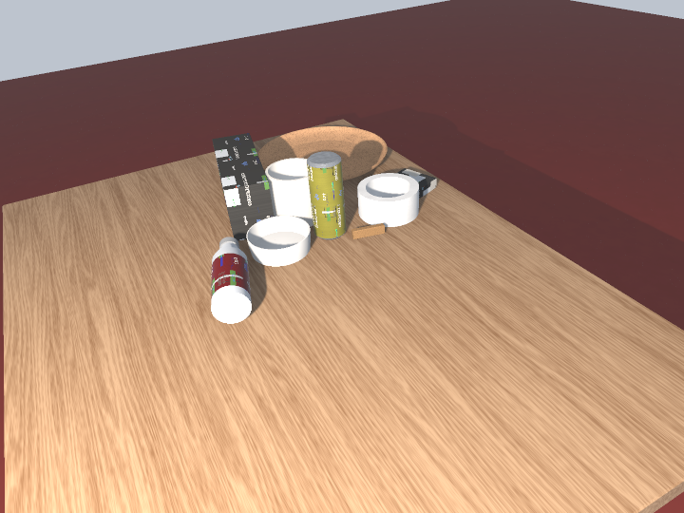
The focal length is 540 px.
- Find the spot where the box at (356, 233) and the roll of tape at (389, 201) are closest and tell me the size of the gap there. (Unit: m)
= 0.012
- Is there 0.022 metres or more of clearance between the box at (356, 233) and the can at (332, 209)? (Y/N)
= N
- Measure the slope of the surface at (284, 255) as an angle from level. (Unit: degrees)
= 85
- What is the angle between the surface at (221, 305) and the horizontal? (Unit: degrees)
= 90
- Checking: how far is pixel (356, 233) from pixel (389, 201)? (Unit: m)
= 0.074
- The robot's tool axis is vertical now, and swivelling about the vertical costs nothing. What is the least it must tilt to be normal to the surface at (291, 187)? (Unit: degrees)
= 90
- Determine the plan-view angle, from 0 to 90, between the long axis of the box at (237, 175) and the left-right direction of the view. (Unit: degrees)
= 74
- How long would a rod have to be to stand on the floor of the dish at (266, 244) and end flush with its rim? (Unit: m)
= 0.028
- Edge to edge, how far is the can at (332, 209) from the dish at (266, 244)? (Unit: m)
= 0.013
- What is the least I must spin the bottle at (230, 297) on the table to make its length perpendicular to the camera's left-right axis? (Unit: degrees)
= 8
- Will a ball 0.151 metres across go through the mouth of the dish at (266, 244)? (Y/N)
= N
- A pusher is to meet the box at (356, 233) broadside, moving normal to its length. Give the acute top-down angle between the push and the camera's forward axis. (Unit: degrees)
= 15
